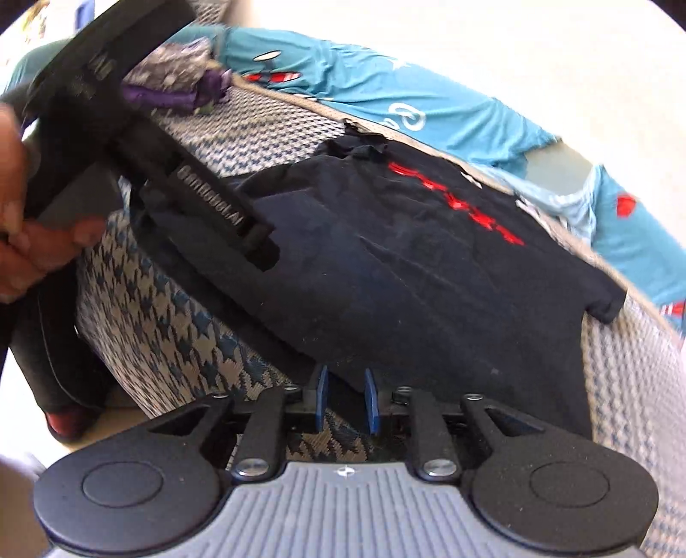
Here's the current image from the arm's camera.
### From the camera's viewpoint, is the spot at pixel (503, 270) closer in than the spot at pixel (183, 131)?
Yes.

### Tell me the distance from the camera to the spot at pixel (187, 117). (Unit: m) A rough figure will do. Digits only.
0.44

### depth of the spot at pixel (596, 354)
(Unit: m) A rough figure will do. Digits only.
0.28

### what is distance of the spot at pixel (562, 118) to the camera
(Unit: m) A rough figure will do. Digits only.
0.48

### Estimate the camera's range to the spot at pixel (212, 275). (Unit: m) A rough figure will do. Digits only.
0.20

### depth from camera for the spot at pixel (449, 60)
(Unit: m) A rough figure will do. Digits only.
0.54

